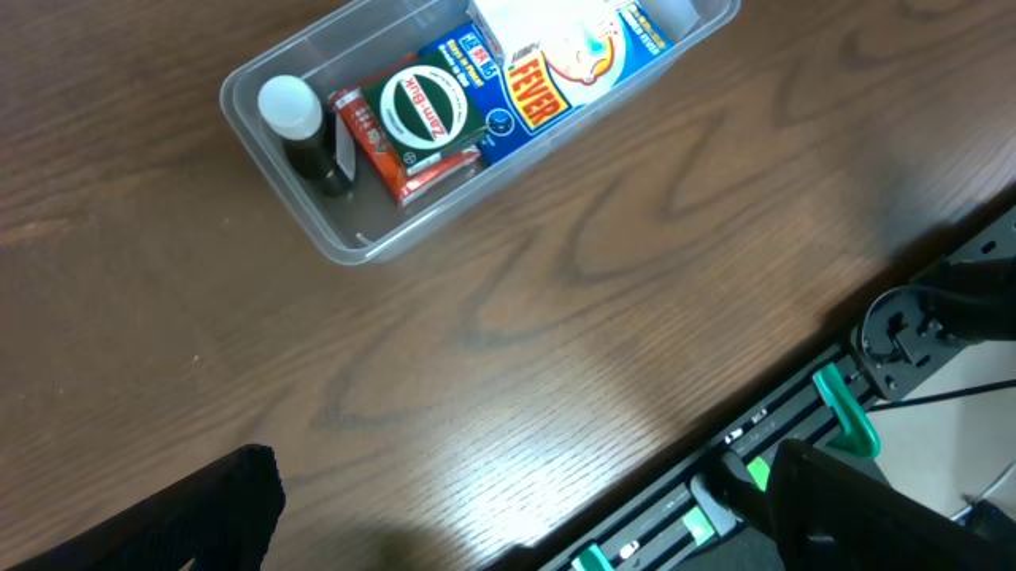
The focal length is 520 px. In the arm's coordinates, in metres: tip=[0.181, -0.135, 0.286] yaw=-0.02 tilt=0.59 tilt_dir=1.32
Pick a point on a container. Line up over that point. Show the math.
Container: pixel (361, 230)
Going straight down, the gripper lands at: (449, 374)
Offset right in the image ≈ -0.069 m
Offset up in the image ≈ 0.108 m
Image right, in the arm's axes = (cos(yaw), sin(yaw)) = (cos(-0.02), sin(-0.02)) = (1.000, -0.020)
Image up, in the arm's axes = (-sin(yaw), cos(yaw)) = (0.020, 1.000)
Move = offset right · image right + offset up · image up = -0.069 · (1.000, -0.020) + 0.108 · (0.020, 1.000) = (-0.067, 0.109) m
New position = tip + move = (0.181, -0.135) + (-0.067, 0.109) = (0.114, -0.026) m
Distance to move = √((-0.067)² + 0.109²) = 0.128 m
Lined up before moving (within 0.02 m)? 0.128 ≥ 0.02, so no
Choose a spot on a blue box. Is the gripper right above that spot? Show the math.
Blue box: pixel (527, 94)
Going straight down, the gripper lands at: (449, 374)
Offset right in the image ≈ 0.052 m
Offset up in the image ≈ 0.208 m
Image right, in the arm's axes = (cos(yaw), sin(yaw)) = (cos(-0.02), sin(-0.02)) = (1.000, -0.020)
Image up, in the arm's axes = (-sin(yaw), cos(yaw)) = (0.020, 1.000)
Move = offset right · image right + offset up · image up = 0.052 · (1.000, -0.020) + 0.208 · (0.020, 1.000) = (0.056, 0.207) m
New position = tip + move = (0.181, -0.135) + (0.056, 0.207) = (0.237, 0.072) m
Distance to move = √(0.056² + 0.207²) = 0.214 m
Lined up (within 0.02 m)? 0.214 ≥ 0.02, so no
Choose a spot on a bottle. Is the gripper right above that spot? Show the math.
Bottle: pixel (319, 149)
Going straight down, the gripper lands at: (449, 374)
Offset right in the image ≈ -0.084 m
Offset up in the image ≈ 0.138 m
Image right, in the arm's axes = (cos(yaw), sin(yaw)) = (cos(-0.02), sin(-0.02)) = (1.000, -0.020)
Image up, in the arm's axes = (-sin(yaw), cos(yaw)) = (0.020, 1.000)
Move = offset right · image right + offset up · image up = -0.084 · (1.000, -0.020) + 0.138 · (0.020, 1.000) = (-0.081, 0.140) m
New position = tip + move = (0.181, -0.135) + (-0.081, 0.140) = (0.100, 0.005) m
Distance to move = √((-0.081)² + 0.140²) = 0.162 m
Lined up (within 0.02 m)? 0.162 ≥ 0.02, so no
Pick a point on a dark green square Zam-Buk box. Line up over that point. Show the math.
Dark green square Zam-Buk box: pixel (432, 121)
Going straight down, the gripper lands at: (449, 374)
Offset right in the image ≈ -0.017 m
Offset up in the image ≈ 0.168 m
Image right, in the arm's axes = (cos(yaw), sin(yaw)) = (cos(-0.02), sin(-0.02)) = (1.000, -0.020)
Image up, in the arm's axes = (-sin(yaw), cos(yaw)) = (0.020, 1.000)
Move = offset right · image right + offset up · image up = -0.017 · (1.000, -0.020) + 0.168 · (0.020, 1.000) = (-0.014, 0.168) m
New position = tip + move = (0.181, -0.135) + (-0.014, 0.168) = (0.167, 0.033) m
Distance to move = √((-0.014)² + 0.168²) = 0.169 m
Lined up before moving (within 0.02 m)? 0.169 ≥ 0.02, so no
